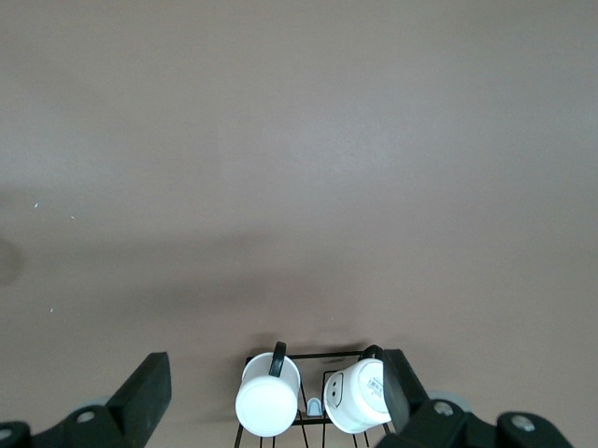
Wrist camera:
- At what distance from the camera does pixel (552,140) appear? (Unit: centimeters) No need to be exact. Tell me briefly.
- Pixel (552,140) has a depth from the camera of 61 cm.
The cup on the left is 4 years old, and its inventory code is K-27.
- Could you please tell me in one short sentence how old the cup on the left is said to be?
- The cup on the left is said to be 4 years old.
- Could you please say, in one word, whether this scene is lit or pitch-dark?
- Lit
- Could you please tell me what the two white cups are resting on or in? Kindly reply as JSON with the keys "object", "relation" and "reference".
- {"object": "two white cups", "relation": "on", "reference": "black wire rack"}
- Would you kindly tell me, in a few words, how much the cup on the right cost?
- Sorry, the photo can't tell.
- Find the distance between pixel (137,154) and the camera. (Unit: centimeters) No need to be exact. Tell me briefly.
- From the viewpoint of this photo, pixel (137,154) is 60 cm away.
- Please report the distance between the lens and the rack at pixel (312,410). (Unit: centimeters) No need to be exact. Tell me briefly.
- Along the camera's viewing axis, the rack at pixel (312,410) is 53 cm out.
